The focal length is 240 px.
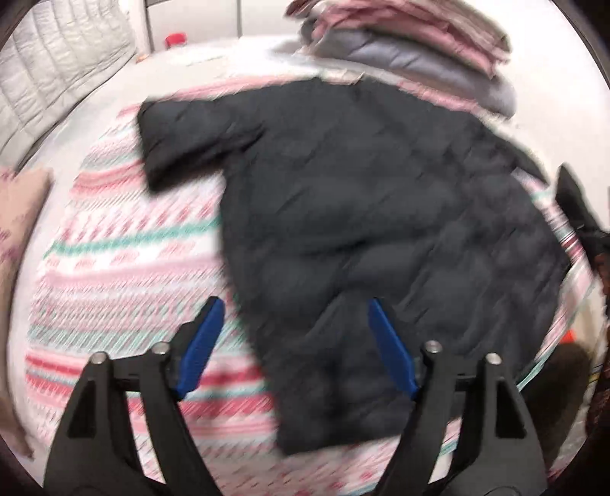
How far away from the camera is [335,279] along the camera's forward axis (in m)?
0.221

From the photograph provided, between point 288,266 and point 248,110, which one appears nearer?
point 288,266

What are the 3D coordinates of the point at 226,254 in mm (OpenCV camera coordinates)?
(-69, 11, 225)

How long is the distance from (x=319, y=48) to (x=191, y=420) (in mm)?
857

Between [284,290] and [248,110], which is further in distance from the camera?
[248,110]

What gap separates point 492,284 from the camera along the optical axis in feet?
0.729

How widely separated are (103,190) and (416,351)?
44.0 cm

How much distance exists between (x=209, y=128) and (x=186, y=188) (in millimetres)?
100

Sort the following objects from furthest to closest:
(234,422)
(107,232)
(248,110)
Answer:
(248,110)
(107,232)
(234,422)

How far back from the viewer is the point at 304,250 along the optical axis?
0.229 meters

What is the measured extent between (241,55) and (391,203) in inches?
33.01

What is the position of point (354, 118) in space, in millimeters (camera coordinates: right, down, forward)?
(104, -227, 371)

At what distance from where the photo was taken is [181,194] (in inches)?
11.52

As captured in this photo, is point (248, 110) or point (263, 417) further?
point (248, 110)

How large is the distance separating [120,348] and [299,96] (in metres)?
0.495

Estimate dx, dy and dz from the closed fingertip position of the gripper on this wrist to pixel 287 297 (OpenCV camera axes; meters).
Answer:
(-0.008, 0.015, 0.085)

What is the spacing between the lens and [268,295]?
0.704 feet

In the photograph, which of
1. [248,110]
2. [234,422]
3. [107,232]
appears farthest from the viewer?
[248,110]

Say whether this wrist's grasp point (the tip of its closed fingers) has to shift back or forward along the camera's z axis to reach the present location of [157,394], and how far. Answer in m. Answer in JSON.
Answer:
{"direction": "back", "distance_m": 0.078}

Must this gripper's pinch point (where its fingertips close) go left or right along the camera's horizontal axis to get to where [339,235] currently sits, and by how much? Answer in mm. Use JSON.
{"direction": "right", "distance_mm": 43}

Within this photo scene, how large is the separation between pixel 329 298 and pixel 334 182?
128 millimetres

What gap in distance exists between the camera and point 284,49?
0.707m

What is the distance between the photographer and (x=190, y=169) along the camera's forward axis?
12.03 inches

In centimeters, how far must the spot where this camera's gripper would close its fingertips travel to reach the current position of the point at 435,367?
8.4

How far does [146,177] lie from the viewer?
0.295 meters

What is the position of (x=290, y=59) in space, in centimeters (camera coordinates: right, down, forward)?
(-2.0, -62.3, 61.5)

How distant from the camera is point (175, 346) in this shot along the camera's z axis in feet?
0.250
